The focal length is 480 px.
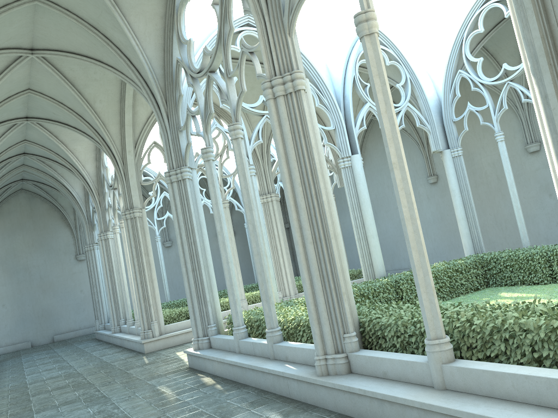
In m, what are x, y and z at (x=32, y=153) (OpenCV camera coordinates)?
(-9.55, -2.16, 18.72)

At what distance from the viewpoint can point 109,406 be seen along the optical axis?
25.9 ft

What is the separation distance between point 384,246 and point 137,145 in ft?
45.0

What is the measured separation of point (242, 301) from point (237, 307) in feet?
22.8

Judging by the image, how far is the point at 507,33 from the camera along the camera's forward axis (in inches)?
605

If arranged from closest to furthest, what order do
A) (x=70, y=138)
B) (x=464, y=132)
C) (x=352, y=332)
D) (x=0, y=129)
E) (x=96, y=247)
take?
(x=352, y=332) < (x=464, y=132) < (x=0, y=129) < (x=70, y=138) < (x=96, y=247)

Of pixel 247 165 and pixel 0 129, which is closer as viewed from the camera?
pixel 247 165

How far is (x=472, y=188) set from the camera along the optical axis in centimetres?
1888

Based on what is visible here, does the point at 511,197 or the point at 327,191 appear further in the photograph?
the point at 511,197

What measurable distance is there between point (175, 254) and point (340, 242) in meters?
22.5

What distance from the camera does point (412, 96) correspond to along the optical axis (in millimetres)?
14539

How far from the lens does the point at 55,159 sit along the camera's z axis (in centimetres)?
1852

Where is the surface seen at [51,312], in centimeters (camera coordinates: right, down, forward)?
(-1128, 515, 2397)

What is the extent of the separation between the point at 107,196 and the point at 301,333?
13009 millimetres

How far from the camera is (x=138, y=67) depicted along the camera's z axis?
33.2 feet

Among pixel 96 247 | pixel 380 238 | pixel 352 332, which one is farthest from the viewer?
pixel 380 238

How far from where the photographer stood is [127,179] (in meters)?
14.1

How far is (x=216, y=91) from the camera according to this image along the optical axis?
10980 millimetres

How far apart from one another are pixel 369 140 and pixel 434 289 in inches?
781

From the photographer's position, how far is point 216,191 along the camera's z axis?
8.70 meters

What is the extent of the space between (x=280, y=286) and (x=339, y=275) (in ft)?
34.3

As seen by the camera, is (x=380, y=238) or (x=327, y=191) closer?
(x=327, y=191)

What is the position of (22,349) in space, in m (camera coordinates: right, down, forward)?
(-12.20, 6.69, 22.95)
